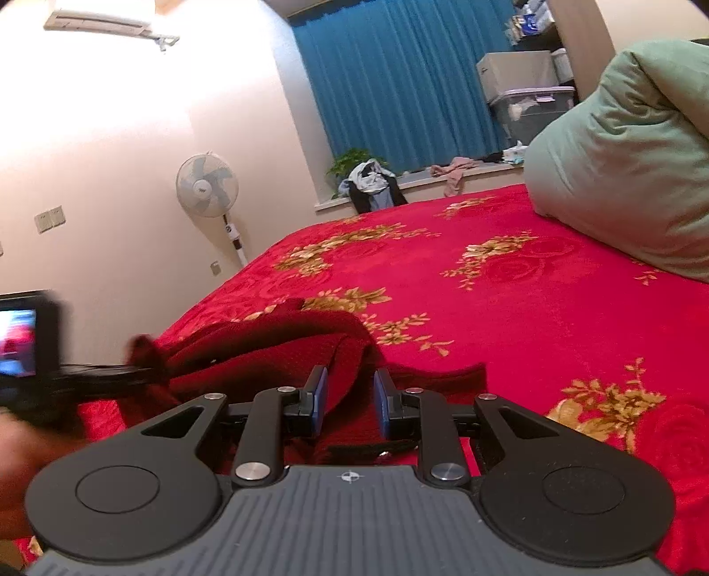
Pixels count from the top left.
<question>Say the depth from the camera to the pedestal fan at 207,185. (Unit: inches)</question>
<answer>72.3</answer>
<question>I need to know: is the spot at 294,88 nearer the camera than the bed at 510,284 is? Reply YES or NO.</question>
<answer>NO</answer>
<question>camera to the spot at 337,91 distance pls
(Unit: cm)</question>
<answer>229.2</answer>
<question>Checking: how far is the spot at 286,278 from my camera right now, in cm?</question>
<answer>97.2</answer>
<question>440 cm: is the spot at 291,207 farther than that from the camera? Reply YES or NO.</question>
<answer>NO</answer>
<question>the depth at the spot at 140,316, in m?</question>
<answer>1.546</answer>
